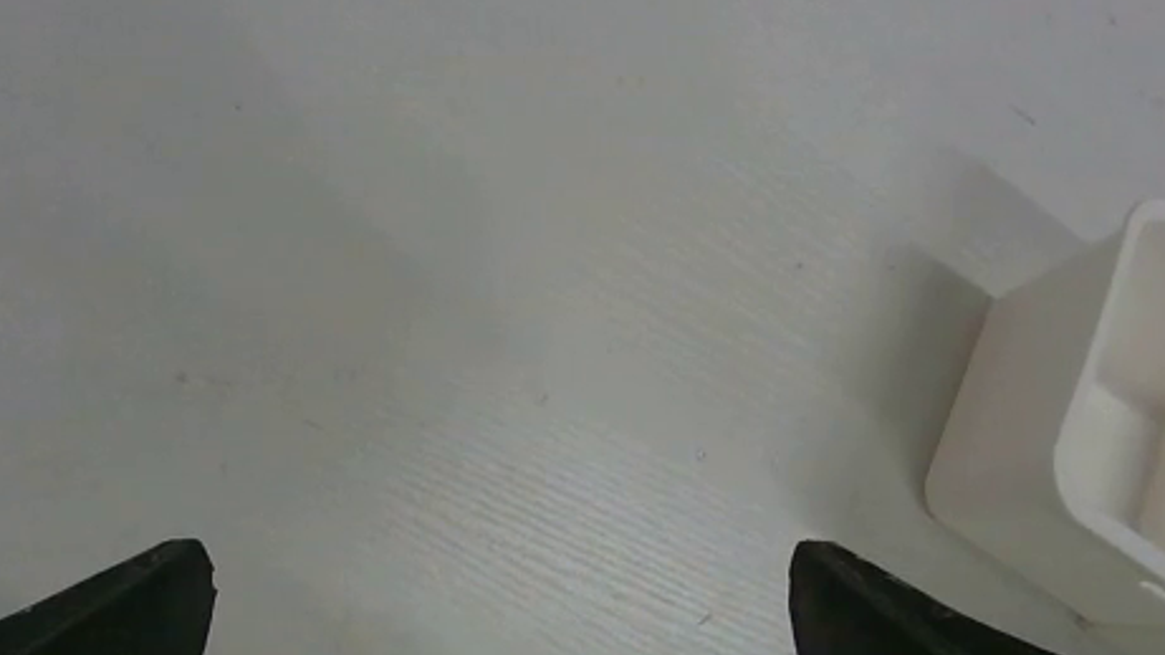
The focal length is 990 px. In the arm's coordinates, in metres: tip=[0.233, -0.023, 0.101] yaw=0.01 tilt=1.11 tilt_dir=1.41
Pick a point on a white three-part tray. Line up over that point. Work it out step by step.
White three-part tray: at (1148, 441)
Where the gripper would land: (394, 596)
Offset right in the picture: about 0.251 m
Offset up in the picture: about 0.054 m
Picture right, in the arm's axes = (cos(yaw), sin(yaw)) = (cos(0.01), sin(0.01)) = (1.000, 0.010)
Picture up, in the arm's axes = (-sin(yaw), cos(yaw)) = (-0.010, 1.000)
Move = offset right * picture right + offset up * picture up = 0.251 * (1.000, 0.010) + 0.054 * (-0.010, 1.000) = (0.250, 0.057) m
Target = tip + move = (0.233, -0.023) + (0.250, 0.057) = (0.483, 0.034) m
Distance to move = sqrt(0.250^2 + 0.057^2) = 0.256 m
Lined up before the move (within 0.02 m)? 0.256 >= 0.02, so no
